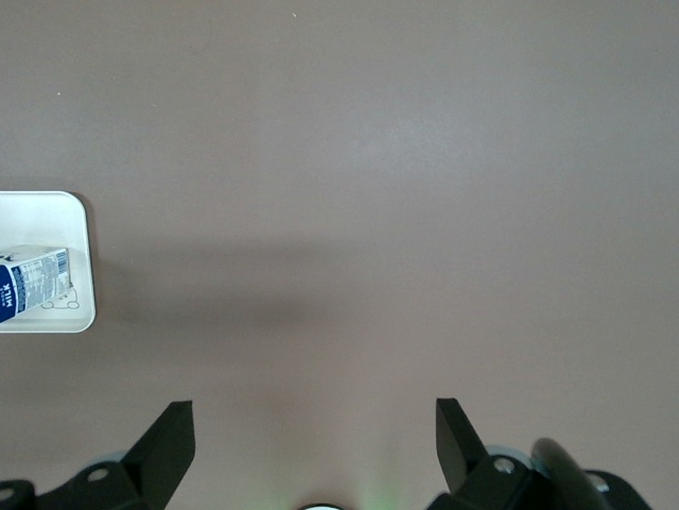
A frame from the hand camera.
the spot at column 502, row 459 vs the carton at column 32, row 279, which is further away the carton at column 32, row 279
the spot at column 522, row 101 vs the spot at column 301, row 436, which is further away the spot at column 301, row 436
the spot at column 46, row 438 vs the spot at column 514, row 48, which is further away the spot at column 46, row 438
What's the z-distance of the spot at column 355, row 353 from the camera, in cm? 65.4 centimetres
The carton at column 32, row 279 to the spot at column 219, row 391, how far, in cm? 31.1 centimetres
Could you tell me how far apart the spot at column 514, row 48 and the spot at column 502, row 459 really are, in cm? 61.6 centimetres
Depth reading at the spot at column 219, row 391, in cm? 66.8 centimetres
